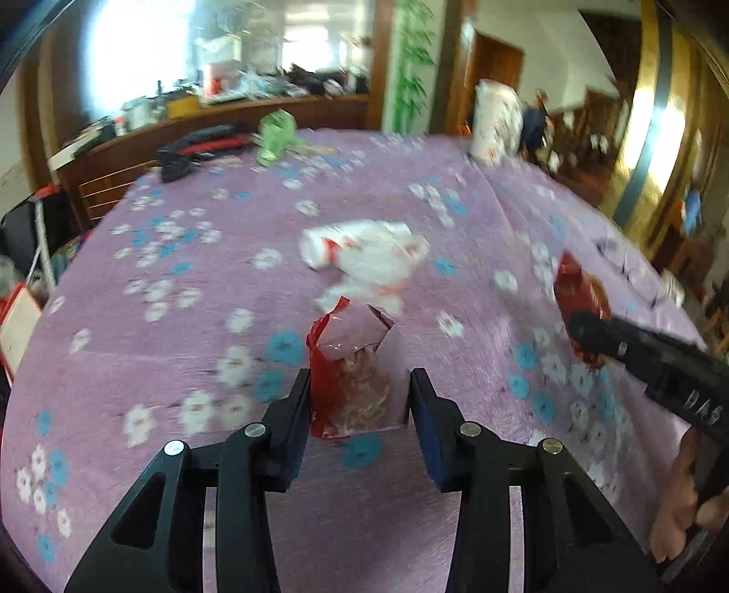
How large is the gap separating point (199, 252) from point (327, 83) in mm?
617

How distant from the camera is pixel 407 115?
820mm

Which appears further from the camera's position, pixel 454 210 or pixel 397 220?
pixel 454 210

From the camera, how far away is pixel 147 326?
0.542 feet

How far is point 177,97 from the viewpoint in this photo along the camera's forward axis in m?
0.542

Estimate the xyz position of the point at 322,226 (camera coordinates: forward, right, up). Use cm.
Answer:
(26.7, -3.9, 7.6)

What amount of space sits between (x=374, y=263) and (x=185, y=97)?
0.814 meters

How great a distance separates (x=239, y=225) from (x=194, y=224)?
6.0cm

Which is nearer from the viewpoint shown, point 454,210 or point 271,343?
point 271,343

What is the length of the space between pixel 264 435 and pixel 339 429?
34 mm

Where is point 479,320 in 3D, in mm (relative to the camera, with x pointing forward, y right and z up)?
(196, 86, -13)

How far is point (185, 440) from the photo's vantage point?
117mm

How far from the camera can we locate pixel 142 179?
1.169 ft

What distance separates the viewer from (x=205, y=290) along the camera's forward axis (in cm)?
19.6

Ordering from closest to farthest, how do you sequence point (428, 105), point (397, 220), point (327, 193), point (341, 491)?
point (341, 491), point (397, 220), point (327, 193), point (428, 105)

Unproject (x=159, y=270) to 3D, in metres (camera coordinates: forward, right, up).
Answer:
(0.208, -0.188, 0.031)

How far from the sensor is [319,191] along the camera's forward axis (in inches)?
12.88

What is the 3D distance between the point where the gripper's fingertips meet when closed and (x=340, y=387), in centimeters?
3.0

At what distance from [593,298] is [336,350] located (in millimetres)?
144

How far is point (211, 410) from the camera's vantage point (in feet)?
0.435

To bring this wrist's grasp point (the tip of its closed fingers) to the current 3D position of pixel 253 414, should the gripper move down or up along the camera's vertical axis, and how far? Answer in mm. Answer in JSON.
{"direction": "down", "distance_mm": 25}

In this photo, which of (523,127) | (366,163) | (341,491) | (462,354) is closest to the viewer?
(341,491)

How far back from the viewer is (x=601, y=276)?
0.256 meters

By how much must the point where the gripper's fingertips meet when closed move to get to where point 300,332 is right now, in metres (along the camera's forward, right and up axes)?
(0.047, -0.040, 0.016)

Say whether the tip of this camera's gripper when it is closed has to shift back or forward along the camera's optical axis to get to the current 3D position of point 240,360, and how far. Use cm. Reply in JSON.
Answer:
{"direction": "forward", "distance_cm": 2.7}

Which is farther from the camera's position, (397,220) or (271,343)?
(397,220)

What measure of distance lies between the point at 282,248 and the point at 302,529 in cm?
21.3
